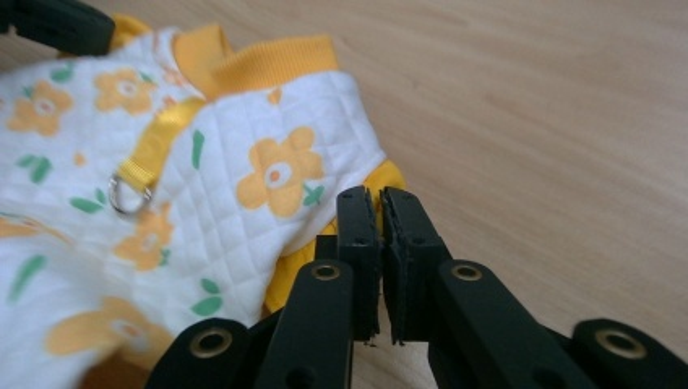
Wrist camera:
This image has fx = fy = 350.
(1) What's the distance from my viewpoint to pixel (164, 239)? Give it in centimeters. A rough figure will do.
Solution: 12
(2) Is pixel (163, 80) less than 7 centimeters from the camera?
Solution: no
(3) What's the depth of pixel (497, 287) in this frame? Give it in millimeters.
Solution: 64
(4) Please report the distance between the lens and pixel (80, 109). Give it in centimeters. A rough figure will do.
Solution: 16
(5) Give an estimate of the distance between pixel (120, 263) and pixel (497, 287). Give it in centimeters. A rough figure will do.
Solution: 12
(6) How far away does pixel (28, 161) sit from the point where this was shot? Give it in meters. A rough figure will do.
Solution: 0.16
